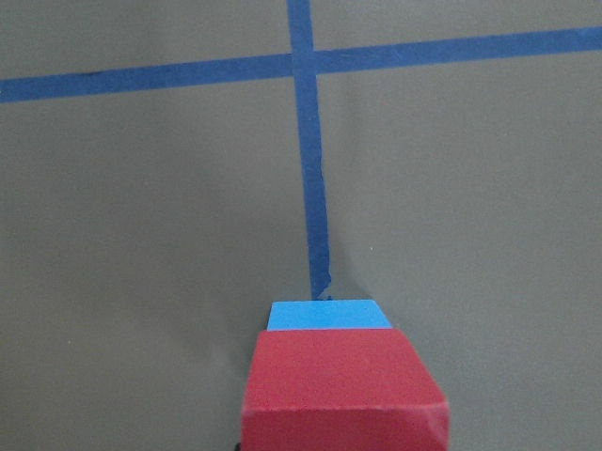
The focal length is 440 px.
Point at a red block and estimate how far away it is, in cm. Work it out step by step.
Position in the image: (343, 389)
Endpoints: (246, 389), (439, 389)
Apparent size = 439 − 246 = 193 px
True size ≈ 4.9 cm
Distance from the camera = focal length × true size ÷ apparent size = 440 × 4.9 ÷ 193 = 11.2 cm
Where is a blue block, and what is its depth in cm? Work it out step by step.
Position in the image: (289, 315)
Endpoints: (270, 316), (383, 314)
Apparent size = √((383 − 270)² + (316 − 314)²) = 113 px
True size ≈ 4.7 cm
Distance from the camera = focal length × true size ÷ apparent size = 440 × 4.7 ÷ 113 = 18.3 cm
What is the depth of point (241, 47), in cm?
19.2
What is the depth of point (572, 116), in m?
0.195
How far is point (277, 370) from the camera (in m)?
0.122
